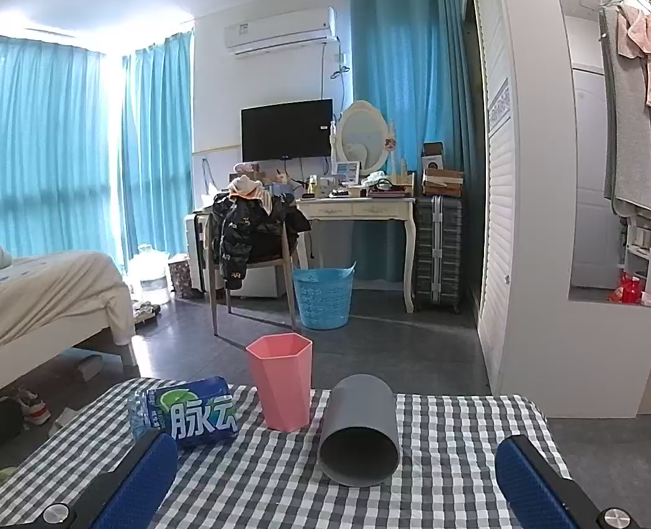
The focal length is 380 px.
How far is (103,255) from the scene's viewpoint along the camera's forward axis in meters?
1.569

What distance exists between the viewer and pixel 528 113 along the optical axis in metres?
0.972

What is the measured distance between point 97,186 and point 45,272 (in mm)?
2336

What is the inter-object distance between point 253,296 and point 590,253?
2.696m

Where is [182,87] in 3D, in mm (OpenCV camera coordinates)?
(-1312, -1690, 3126)

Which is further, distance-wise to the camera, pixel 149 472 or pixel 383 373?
pixel 383 373

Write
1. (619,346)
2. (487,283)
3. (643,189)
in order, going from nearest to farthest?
(643,189) < (619,346) < (487,283)

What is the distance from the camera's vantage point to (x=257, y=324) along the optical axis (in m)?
2.232

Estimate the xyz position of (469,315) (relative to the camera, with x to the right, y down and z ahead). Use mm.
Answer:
(897, 300, 2258)

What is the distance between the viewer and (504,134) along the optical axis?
1.297 m

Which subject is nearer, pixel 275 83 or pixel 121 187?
pixel 275 83

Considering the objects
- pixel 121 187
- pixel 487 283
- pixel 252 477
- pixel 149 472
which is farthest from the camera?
pixel 121 187

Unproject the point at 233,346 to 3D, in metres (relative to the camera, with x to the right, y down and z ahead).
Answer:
(-0.482, 0.421, 1.926)

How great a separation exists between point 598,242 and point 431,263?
1610 millimetres

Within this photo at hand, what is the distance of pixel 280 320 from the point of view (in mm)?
2293

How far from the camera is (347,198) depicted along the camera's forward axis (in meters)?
2.350

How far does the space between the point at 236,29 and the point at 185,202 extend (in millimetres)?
1612

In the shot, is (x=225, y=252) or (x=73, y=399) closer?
(x=73, y=399)

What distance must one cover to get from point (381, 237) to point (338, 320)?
81.0cm

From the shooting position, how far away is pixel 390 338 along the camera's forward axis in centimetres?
198.2

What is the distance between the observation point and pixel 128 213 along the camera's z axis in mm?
3501

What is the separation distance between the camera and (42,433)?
1.080 metres

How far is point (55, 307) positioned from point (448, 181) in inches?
84.44
